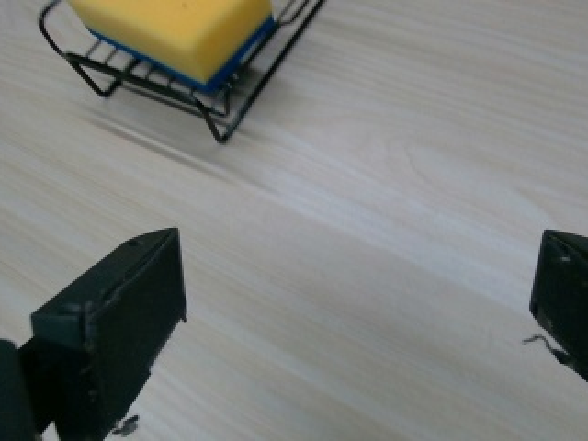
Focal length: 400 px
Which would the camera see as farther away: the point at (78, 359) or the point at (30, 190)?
point at (30, 190)
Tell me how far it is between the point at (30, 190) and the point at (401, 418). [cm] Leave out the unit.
27.0
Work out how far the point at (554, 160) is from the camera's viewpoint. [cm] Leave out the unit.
23.1
